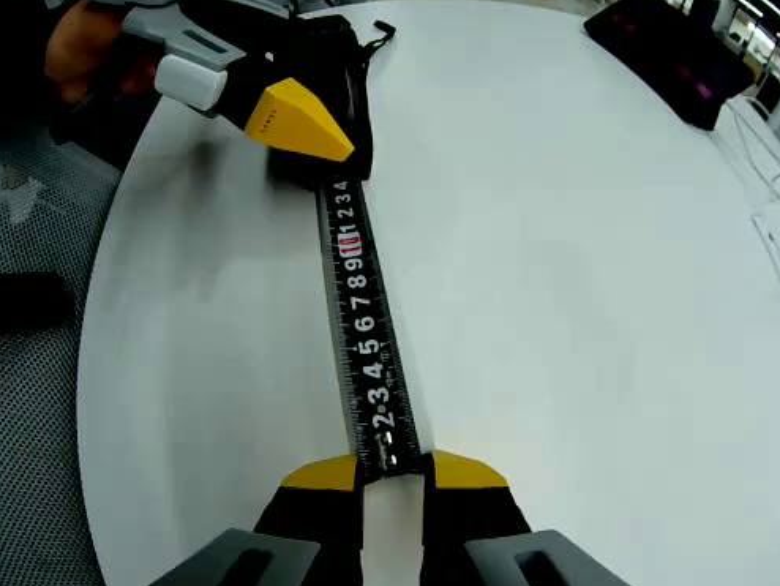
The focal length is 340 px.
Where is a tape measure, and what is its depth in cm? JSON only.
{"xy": [375, 387], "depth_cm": 11.6}
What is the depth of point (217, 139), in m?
0.23
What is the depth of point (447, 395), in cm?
13.8
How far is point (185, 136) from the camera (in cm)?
23.6
